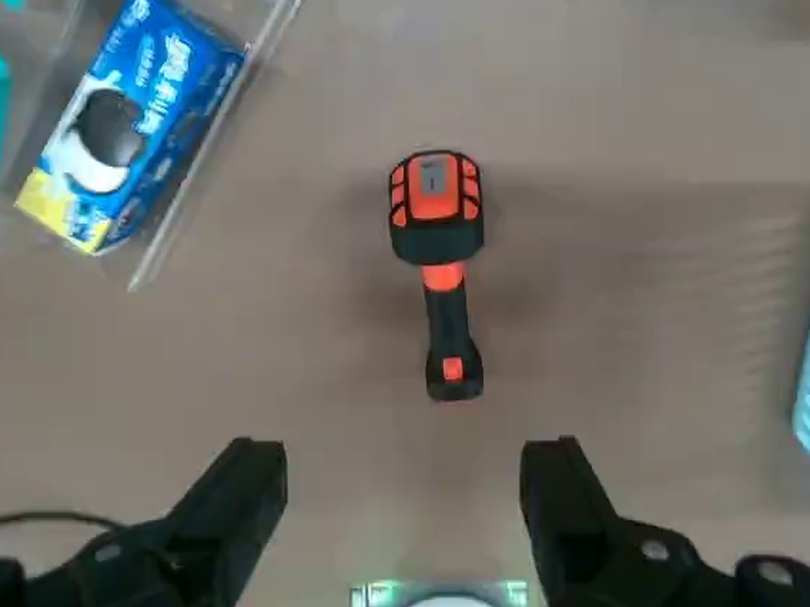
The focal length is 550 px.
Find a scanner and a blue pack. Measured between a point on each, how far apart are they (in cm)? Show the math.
Scanner: pixel (442, 270), depth: about 40.3 cm
Blue pack: pixel (131, 121), depth: about 36.1 cm
Offset across the image: about 22.7 cm
Depth offset = 40.3 - 36.1 = 4.2 cm
Distance = sqrt(offset across the image^2 + depth offset^2) = sqrt(22.7^2 + 4.2^2) = 23.1 cm
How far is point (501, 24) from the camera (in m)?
0.42
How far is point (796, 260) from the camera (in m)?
0.48
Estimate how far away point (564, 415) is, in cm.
53.7
